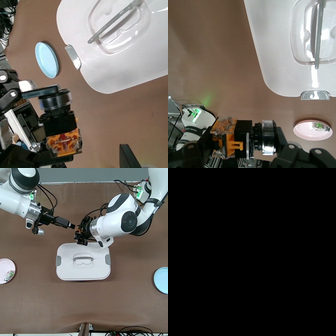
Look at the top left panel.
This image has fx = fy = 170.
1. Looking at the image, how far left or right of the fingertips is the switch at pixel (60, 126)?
1.0 centimetres to the left
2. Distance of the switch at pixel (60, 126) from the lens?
18.2 centimetres
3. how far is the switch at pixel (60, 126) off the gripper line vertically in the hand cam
1.3 centimetres up
